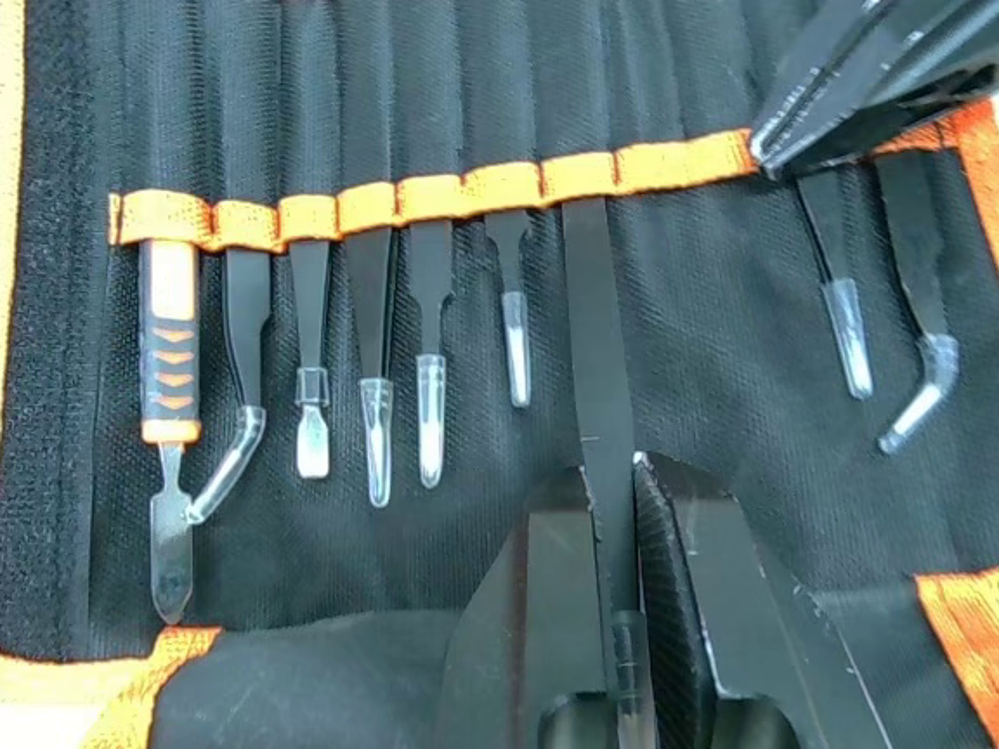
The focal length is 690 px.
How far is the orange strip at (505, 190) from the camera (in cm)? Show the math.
True size ≈ 13.1 cm
Endpoints: (109, 231), (754, 165)
Size in pixels = √((754 - 109)² + (231 - 165)²) = 648 px
Depth = focal length × true size / size in pixels = 690 × 13.1 / 648 = 13.9 cm
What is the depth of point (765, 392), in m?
0.131
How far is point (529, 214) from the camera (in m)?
0.141
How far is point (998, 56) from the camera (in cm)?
11.4
